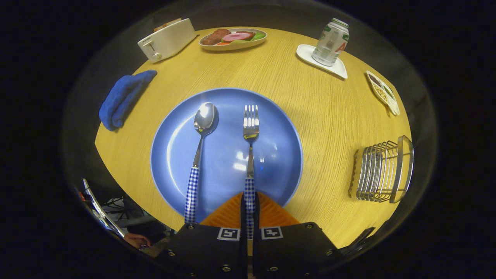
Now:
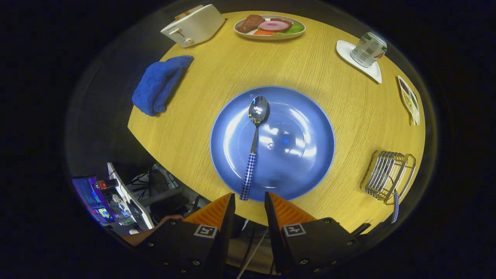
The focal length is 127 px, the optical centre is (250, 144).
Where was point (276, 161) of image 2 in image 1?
[230, 174]
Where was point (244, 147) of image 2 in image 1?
[188, 161]
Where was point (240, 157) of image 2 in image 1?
[184, 173]
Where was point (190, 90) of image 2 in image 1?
[147, 103]
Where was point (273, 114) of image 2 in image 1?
[223, 120]
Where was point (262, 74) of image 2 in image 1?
[214, 81]
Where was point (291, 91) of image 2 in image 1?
[241, 91]
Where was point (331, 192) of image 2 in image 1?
[311, 209]
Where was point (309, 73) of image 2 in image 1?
[265, 76]
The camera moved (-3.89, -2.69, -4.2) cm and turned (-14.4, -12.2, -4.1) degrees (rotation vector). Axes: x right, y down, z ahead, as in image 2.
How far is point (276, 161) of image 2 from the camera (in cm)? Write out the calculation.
Same point in image 1: (230, 174)
Lens distortion: too large to triangulate
Depth by eye ≈ 20.7 cm
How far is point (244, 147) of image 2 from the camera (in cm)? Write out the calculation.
Same point in image 1: (188, 161)
Lens distortion: too large to triangulate
Depth by eye ≈ 21.9 cm
